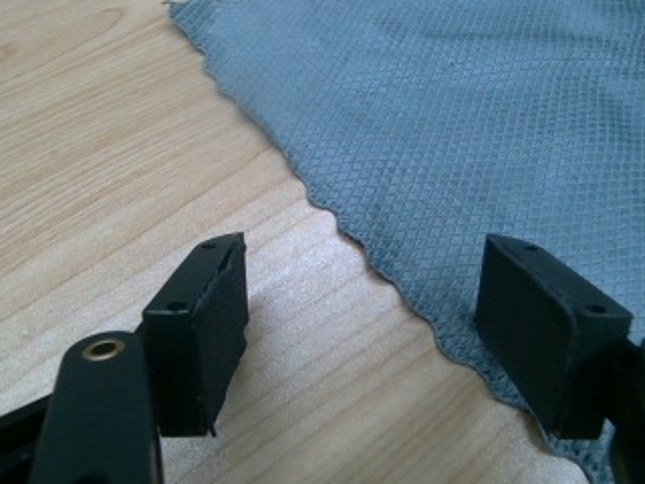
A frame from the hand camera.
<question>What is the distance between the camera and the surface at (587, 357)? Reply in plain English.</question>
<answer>That's 6.5 cm.</answer>
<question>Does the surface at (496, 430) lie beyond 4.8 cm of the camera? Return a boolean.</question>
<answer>True</answer>
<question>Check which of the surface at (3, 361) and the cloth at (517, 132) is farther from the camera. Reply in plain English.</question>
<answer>Probably the cloth at (517, 132).</answer>
